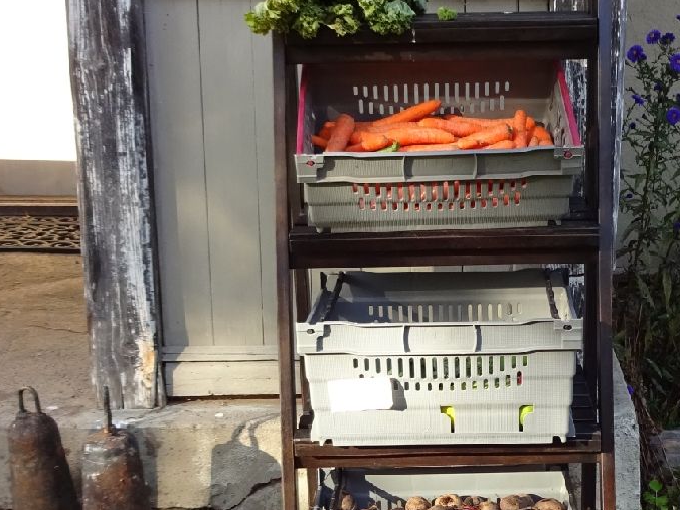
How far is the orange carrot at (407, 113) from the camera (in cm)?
250.0
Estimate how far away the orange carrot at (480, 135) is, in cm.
239.2
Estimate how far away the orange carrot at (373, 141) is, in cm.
236.5
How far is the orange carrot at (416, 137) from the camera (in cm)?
239.8
